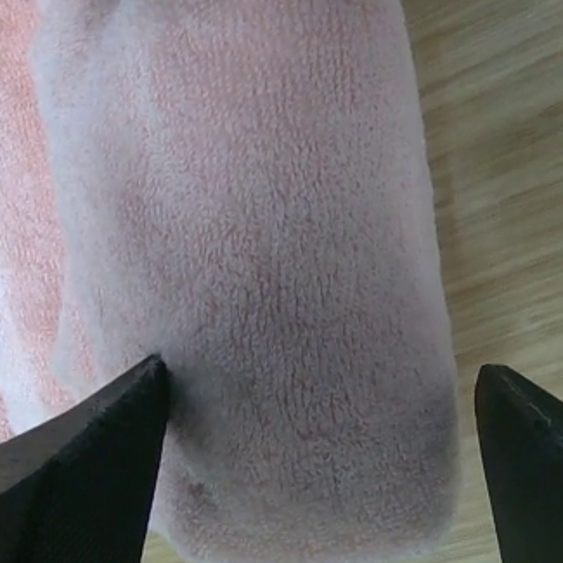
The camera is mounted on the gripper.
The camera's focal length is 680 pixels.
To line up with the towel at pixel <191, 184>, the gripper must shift left.
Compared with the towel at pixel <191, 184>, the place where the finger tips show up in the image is lower.
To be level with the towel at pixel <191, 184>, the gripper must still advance 2.1 cm.
